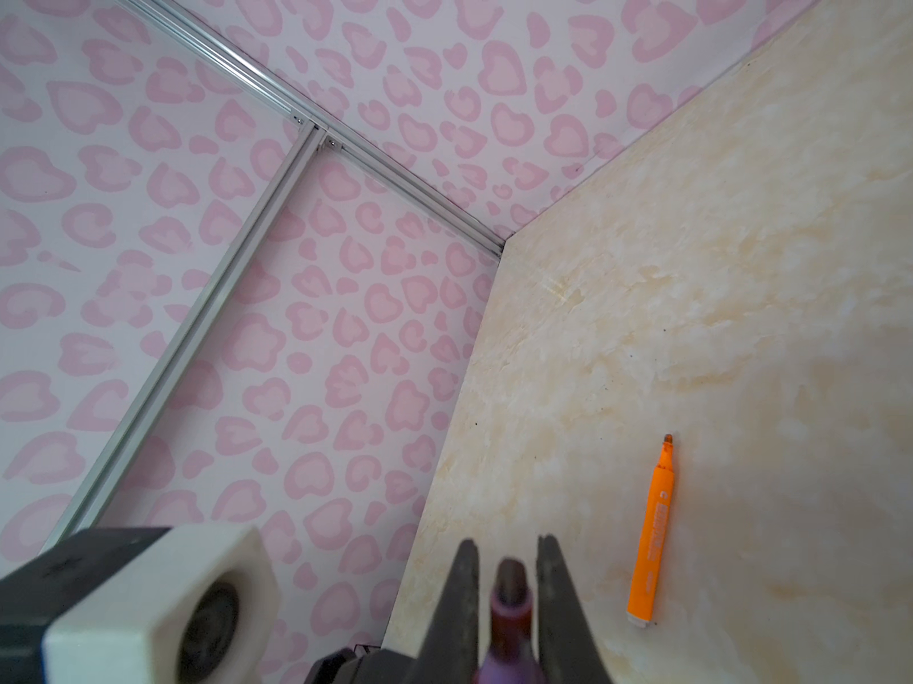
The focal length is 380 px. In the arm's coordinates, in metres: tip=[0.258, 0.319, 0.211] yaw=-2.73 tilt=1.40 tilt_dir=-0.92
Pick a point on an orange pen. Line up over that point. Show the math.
Orange pen: pixel (649, 554)
Spot straight below the gripper: (855, 659)
Gap right in the picture ≈ -0.084 m
Gap up in the picture ≈ 0.064 m
Picture right, in the arm's axes = (cos(yaw), sin(yaw)) = (cos(-2.73), sin(-2.73)) = (-0.916, -0.400)
Picture up, in the arm's axes = (-sin(yaw), cos(yaw)) = (0.400, -0.916)
Move = gap right × picture right + gap up × picture up = -0.084 × (-0.916, -0.400) + 0.064 × (0.400, -0.916) = (0.103, -0.025) m
New position = tip + move = (0.258, 0.319) + (0.103, -0.025) = (0.361, 0.294) m
Distance to move = √(0.103² + (-0.025)²) = 0.106 m
Already lined up (within 0.02 m)? 0.106 ≥ 0.02, so no
